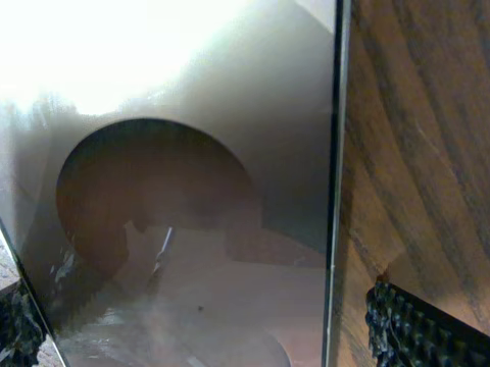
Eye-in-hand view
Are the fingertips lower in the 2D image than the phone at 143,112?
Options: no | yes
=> yes
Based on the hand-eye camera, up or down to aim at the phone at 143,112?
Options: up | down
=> up
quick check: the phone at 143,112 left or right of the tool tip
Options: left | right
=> left
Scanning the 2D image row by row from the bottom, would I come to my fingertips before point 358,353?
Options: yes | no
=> no
